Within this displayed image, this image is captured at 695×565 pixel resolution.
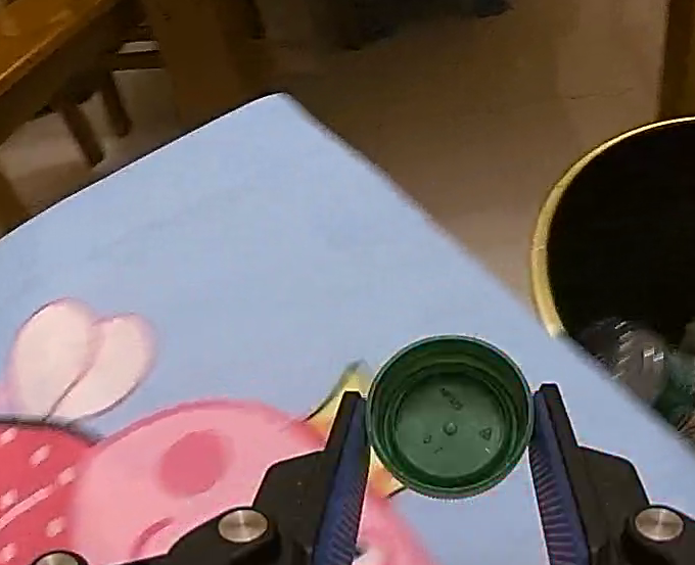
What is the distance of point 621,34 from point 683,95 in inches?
20.14

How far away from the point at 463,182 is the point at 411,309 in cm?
80.0

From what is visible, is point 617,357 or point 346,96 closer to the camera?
point 617,357

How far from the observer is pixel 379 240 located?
0.902 ft

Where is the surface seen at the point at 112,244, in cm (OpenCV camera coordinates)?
(-12.4, -1.8, 31.3)

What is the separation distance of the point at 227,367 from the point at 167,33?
2.130 feet

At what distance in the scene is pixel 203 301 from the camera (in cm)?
27.3

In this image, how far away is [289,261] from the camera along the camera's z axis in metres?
0.278

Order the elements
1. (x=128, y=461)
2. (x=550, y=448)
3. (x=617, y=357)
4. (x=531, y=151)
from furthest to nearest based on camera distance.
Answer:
(x=531, y=151)
(x=617, y=357)
(x=128, y=461)
(x=550, y=448)

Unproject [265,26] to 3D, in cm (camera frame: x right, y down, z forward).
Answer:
(-23.7, -68.0, 157.7)

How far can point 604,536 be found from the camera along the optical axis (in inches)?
2.90

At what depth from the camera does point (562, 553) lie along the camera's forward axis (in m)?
0.083

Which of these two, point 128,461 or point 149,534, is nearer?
point 149,534

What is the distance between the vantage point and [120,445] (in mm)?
230

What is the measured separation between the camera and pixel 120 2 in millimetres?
763

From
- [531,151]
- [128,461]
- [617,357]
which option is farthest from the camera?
[531,151]

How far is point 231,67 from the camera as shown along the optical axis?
80.3 centimetres

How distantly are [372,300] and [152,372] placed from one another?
0.097m

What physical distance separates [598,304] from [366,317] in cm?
17.5

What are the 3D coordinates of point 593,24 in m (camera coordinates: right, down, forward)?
(0.548, -0.593, 1.265)

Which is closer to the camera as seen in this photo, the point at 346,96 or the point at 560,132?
the point at 560,132

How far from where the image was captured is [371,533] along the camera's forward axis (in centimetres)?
18.7

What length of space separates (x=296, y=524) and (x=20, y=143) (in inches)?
65.61
